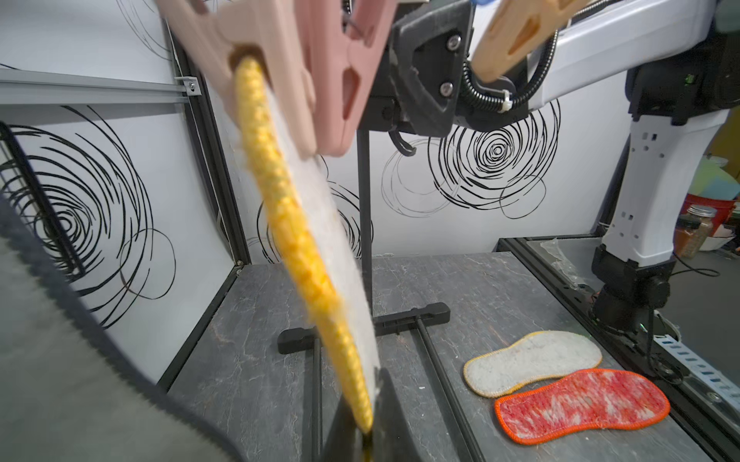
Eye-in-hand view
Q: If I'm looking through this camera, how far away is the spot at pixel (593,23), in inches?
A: 9.7
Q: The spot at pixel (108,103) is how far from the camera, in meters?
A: 0.355
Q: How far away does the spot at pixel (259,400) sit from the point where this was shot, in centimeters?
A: 37.4
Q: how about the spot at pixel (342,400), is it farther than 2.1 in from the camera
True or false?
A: true
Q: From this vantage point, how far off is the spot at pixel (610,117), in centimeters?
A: 61.5
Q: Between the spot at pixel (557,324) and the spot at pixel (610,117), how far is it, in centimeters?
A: 49.6
